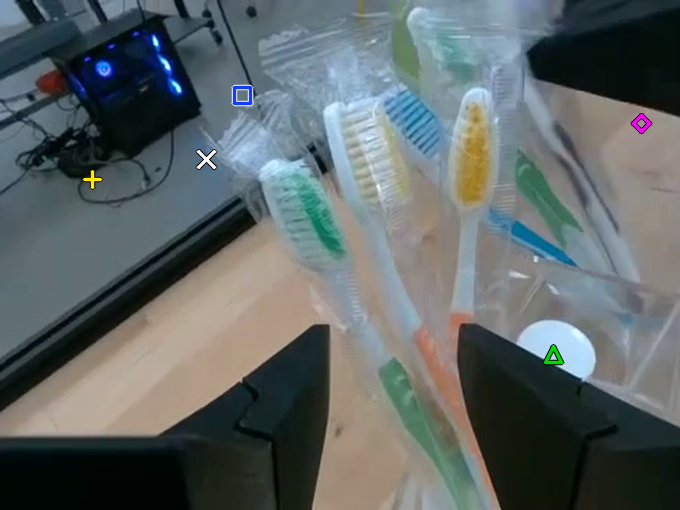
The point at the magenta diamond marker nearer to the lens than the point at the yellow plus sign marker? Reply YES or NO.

YES

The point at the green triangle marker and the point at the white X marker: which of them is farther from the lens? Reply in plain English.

The point at the white X marker is further away.

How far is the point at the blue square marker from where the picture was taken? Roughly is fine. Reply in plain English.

The point at the blue square marker sits about 2.4 metres away.

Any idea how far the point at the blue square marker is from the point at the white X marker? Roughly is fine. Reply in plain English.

Somewhere around 0.5 metres.

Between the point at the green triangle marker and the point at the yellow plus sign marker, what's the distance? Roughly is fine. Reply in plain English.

Straight line: 2.4 metres.

